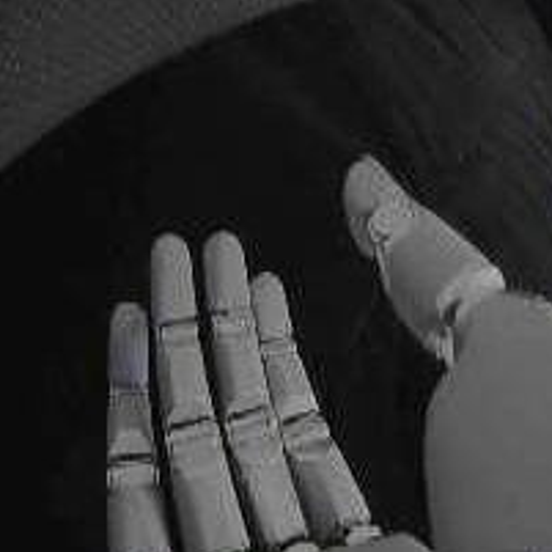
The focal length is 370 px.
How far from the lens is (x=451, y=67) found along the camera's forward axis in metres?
1.300

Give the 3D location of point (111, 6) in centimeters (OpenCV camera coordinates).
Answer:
(-12.5, -15.2, 23.7)

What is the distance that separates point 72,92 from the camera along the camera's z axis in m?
0.267

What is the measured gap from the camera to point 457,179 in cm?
114.0

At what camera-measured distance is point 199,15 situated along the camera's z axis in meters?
0.328

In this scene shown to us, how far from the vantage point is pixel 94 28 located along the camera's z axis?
0.788ft

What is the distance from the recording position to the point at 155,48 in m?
0.315

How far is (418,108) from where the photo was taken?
1.127m

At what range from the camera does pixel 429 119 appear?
1.141 m

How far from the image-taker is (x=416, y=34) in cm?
122.4

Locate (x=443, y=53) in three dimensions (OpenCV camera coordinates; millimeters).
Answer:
(624, -737, 1289)
